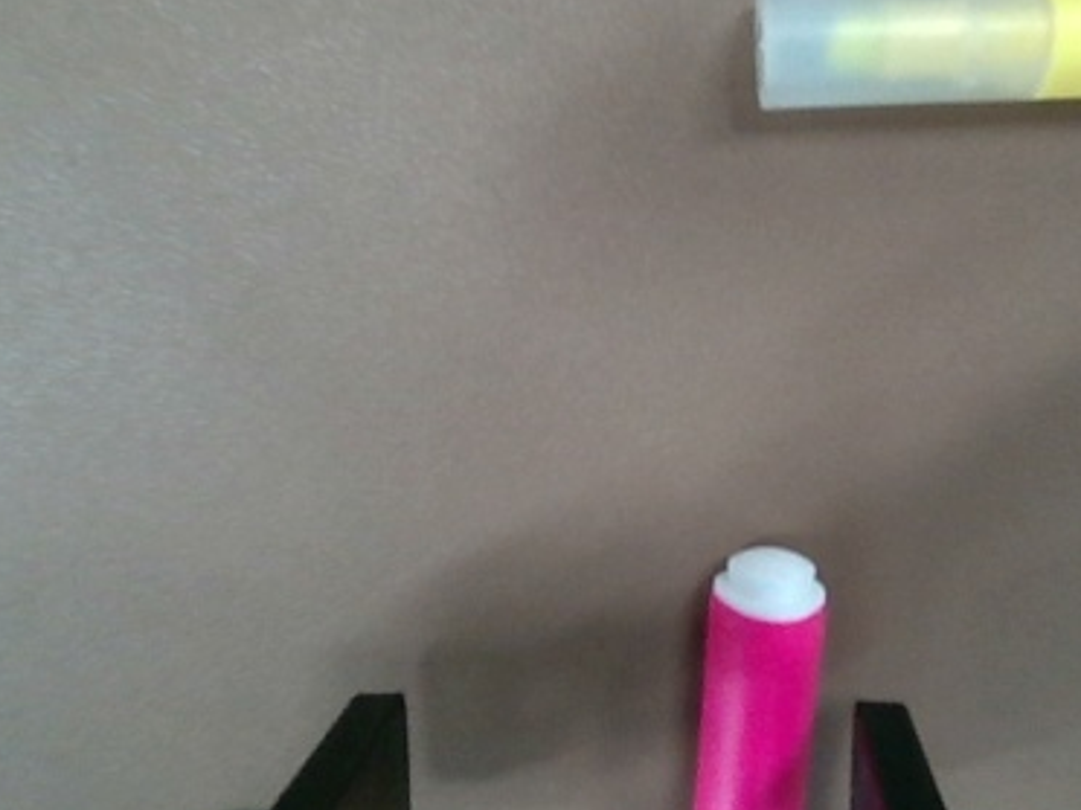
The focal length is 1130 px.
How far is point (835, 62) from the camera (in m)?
0.142
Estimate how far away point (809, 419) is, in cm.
15.7
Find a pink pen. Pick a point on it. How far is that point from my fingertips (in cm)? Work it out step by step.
Where the fingertips would meet: pixel (630, 750), depth ~ 16.4 cm
Pink pen: pixel (765, 634), depth ~ 14.9 cm
Forward = object depth - fingertip depth = 14.9 - 16.4 = -1.5 cm
Right of the fingertips ~ 1.9 cm
Down from the fingertips ~ -2.1 cm
Distance = sqrt(forward**2 + right**2 + down**2) = sqrt((-1.5)**2 + 1.9**2 + (-2.1)**2) = 3.2 cm
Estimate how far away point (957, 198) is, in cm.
15.1
